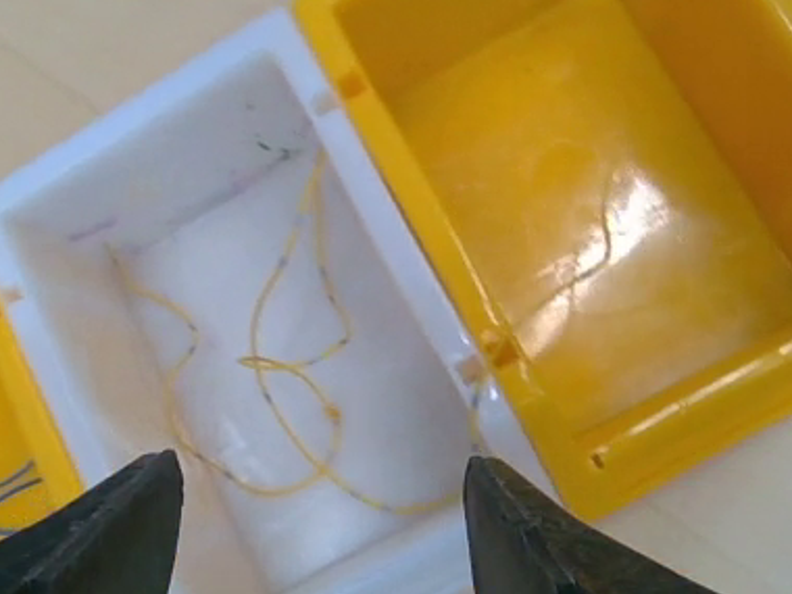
Question: Which way is the yellow bin seen at (x=672, y=213) from the fingertips, left or right, and how far?
A) left 0.12 m B) right 0.12 m
Answer: B) right 0.12 m

Question: How far are the fingers' ends from the white bin seen at (x=153, y=221)?
A) 0.12 m B) 0.19 m
Answer: B) 0.19 m

Question: Tool tip moves 0.31 m along its heading. Still short of the yellow bin seen at (x=672, y=213) afterwards?
A) No B) Yes
Answer: A) No

